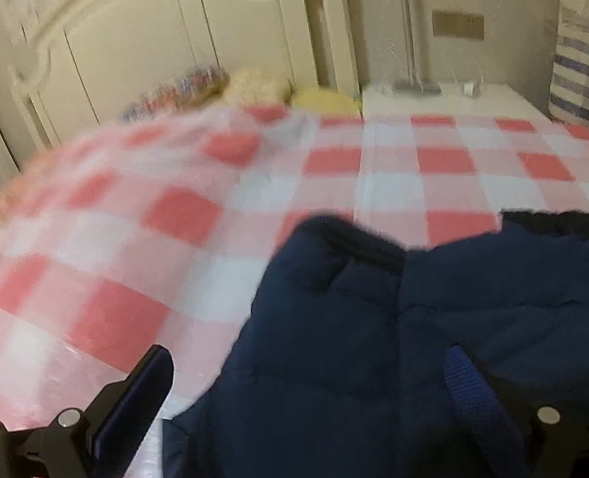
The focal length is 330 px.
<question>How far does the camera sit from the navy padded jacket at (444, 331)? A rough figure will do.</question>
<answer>12 cm from the camera.</answer>
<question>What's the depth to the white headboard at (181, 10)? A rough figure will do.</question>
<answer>It's 86 cm away.</answer>
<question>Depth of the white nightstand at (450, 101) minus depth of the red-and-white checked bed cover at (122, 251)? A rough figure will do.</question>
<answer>by 57 cm</answer>
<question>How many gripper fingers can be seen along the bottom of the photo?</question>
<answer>Two gripper fingers can be seen.</answer>
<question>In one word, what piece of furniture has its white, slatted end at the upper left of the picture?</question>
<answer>Bed</answer>
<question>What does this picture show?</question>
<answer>A robot gripper is positioned in front of a dark navy padded garment lying on a red-and-white checked cover, with white furniture behind.</answer>
